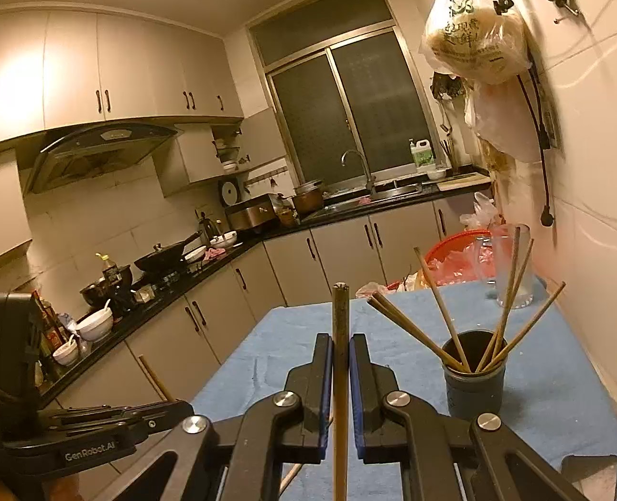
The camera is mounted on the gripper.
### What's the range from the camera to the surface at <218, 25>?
184.8cm

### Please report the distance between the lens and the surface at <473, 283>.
59.3cm

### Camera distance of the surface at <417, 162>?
189.4cm

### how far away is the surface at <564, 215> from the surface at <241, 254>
156.6cm

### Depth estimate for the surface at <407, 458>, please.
6.0cm

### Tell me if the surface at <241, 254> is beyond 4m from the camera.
No

